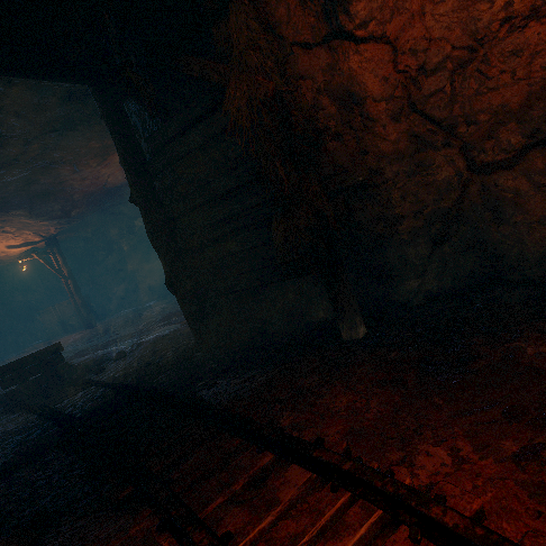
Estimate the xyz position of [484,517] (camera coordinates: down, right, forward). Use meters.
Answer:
(1.05, 0.91, 1.46)

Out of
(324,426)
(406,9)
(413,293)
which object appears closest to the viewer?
(324,426)

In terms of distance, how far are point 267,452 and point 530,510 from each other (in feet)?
4.83

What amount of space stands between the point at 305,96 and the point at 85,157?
320 inches

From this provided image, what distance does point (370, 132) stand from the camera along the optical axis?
378 centimetres

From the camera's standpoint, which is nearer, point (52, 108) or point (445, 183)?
point (445, 183)

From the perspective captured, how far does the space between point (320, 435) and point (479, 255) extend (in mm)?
2786

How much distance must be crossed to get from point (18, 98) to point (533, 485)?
27.4 feet

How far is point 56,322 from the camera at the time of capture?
20.5 m

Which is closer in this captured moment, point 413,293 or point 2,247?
point 413,293

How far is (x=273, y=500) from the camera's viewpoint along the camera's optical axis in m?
1.91

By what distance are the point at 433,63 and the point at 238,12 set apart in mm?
1905

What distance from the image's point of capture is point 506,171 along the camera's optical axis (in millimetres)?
3401

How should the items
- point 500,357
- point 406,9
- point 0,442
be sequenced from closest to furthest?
point 500,357, point 406,9, point 0,442

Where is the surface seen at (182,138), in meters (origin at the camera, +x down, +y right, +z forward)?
(-1.82, -1.22, 5.06)

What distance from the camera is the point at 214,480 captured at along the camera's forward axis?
229cm

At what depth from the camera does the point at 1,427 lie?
5466 mm

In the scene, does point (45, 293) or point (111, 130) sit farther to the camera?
point (45, 293)

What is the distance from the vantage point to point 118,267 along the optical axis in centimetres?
2339

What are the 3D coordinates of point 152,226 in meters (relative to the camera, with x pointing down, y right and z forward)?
(-0.68, -1.79, 5.50)

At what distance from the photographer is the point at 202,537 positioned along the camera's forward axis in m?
1.72

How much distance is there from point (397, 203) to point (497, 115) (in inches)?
47.2

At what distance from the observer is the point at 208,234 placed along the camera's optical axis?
5.38 metres
